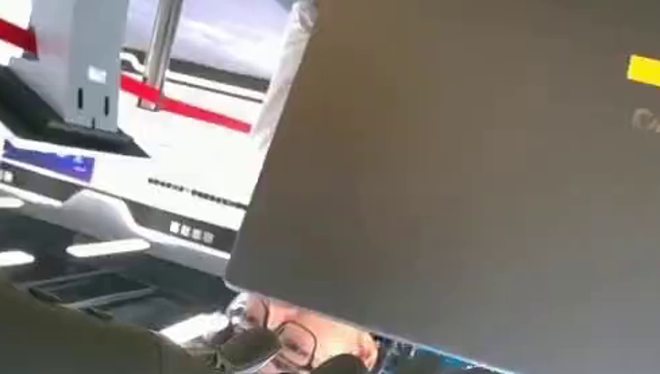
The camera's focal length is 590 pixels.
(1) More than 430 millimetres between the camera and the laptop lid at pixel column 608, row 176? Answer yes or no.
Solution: No.
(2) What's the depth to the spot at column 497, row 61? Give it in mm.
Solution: Approximately 270 millimetres.
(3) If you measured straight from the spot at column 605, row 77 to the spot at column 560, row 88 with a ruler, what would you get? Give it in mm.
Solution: Approximately 21 millimetres.
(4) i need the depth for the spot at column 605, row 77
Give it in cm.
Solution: Approximately 26.2 centimetres.
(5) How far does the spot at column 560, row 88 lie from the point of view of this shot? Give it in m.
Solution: Approximately 0.263 metres.
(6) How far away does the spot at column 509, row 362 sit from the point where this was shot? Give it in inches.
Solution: Approximately 9.0 inches.
